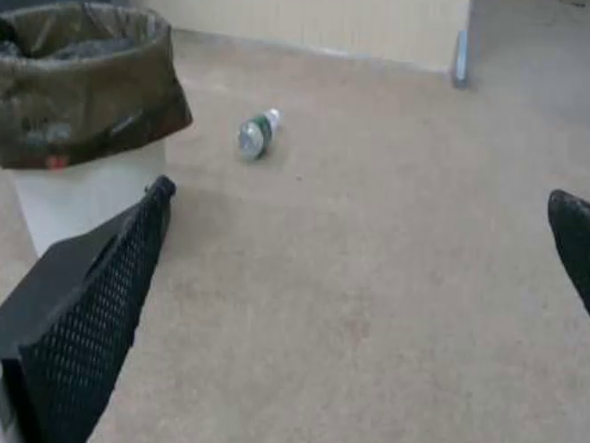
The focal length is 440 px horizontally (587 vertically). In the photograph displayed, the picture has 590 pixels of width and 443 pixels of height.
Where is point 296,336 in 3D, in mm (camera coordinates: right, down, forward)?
(3, 114, 582)

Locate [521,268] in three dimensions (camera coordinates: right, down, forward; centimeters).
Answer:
(37.5, 5.8, 69.5)

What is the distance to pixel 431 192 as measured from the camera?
861 mm

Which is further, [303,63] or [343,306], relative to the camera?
[303,63]

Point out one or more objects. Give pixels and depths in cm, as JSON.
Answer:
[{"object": "bottle", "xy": [259, 135], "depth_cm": 91.6}, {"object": "bin", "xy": [72, 115], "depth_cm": 53.1}]

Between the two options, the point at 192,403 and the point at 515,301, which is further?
the point at 515,301

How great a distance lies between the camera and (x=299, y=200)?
827 mm

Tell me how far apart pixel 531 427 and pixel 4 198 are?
0.873 meters

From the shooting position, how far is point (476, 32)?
1.914m

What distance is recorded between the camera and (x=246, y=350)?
1.849 feet

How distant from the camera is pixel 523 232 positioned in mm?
769

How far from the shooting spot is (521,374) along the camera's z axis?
53.8cm

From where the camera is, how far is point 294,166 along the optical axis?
0.921 m

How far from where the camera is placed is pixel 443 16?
1.401 meters

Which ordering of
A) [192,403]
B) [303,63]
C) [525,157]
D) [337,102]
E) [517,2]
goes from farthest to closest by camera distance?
[517,2] → [303,63] → [337,102] → [525,157] → [192,403]

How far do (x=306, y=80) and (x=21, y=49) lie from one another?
80.0 centimetres

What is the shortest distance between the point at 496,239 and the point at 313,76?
0.750 metres

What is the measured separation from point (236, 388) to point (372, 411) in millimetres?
161
